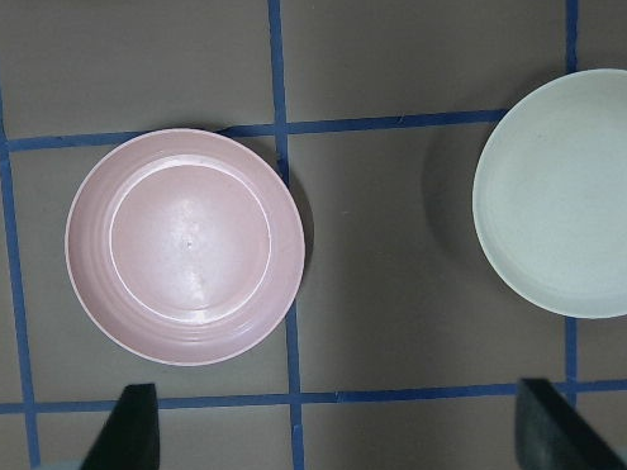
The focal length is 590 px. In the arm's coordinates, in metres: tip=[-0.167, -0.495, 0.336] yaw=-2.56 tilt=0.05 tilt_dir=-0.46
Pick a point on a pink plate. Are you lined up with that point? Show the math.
Pink plate: pixel (186, 245)
Spot straight below the gripper: (316, 222)
Error right in the image ≈ -0.112 m
Error up in the image ≈ -0.018 m
Image right, in the arm's axes = (cos(yaw), sin(yaw)) = (cos(-2.56), sin(-2.56)) = (-0.836, -0.549)
Image up, in the arm's axes = (-sin(yaw), cos(yaw)) = (0.549, -0.836)
Move = error right × image right + error up × image up = -0.112 × (-0.836, -0.549) + (-0.018) × (0.549, -0.836) = (0.084, 0.077) m
New position = tip + move = (-0.167, -0.495) + (0.084, 0.077) = (-0.083, -0.418) m
Length of the move = √(0.084² + 0.077²) = 0.114 m
Lined up (within 0.02 m)? 0.114 ≥ 0.02, so no
